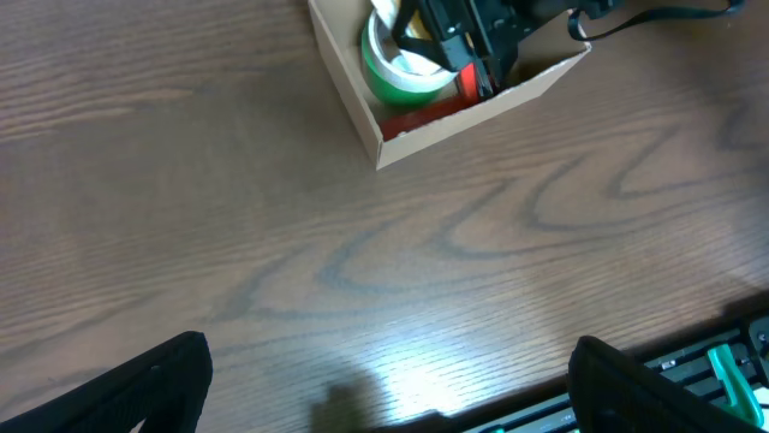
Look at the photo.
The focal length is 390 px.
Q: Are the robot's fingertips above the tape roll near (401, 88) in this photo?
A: No.
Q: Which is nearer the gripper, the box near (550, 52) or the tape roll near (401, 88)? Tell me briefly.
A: My pick is the tape roll.
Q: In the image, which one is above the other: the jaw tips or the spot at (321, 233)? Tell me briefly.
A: In the image, the spot at (321, 233) is above the jaw tips.
